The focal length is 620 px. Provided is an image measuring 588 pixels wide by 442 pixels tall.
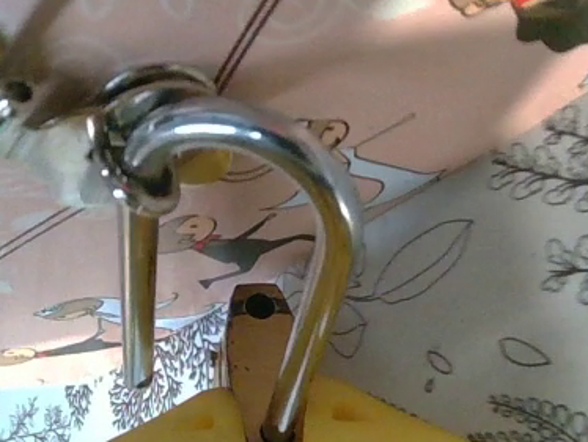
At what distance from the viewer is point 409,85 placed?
7.7 cm

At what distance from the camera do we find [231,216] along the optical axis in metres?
0.095

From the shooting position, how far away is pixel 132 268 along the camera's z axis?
7.6 centimetres

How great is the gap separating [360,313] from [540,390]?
0.032 meters

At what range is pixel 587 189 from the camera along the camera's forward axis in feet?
0.277

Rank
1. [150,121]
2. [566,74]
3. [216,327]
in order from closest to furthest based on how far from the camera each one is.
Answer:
[150,121]
[566,74]
[216,327]

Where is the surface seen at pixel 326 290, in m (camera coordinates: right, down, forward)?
(0.004, 0.008, 0.071)

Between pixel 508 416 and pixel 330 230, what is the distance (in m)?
0.044

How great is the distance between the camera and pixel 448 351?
95mm

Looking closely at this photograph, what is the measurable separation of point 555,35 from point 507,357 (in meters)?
0.044

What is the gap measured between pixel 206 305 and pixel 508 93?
74 mm

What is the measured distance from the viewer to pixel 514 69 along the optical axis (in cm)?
7.9

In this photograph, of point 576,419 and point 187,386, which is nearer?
point 576,419

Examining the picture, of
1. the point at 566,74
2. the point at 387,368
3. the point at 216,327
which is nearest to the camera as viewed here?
the point at 566,74

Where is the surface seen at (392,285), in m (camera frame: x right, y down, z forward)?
(0.016, 0.011, 0.104)

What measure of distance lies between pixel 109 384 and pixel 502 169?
4.50 inches

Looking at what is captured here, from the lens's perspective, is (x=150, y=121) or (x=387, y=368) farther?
(x=387, y=368)

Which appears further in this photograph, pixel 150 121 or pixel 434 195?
pixel 434 195

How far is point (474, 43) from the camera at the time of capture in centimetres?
7.3

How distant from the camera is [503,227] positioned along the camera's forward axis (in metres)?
0.092

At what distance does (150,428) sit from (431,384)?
0.044 meters

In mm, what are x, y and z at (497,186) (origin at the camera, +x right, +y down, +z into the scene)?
(30, -5, 93)

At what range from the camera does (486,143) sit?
93mm
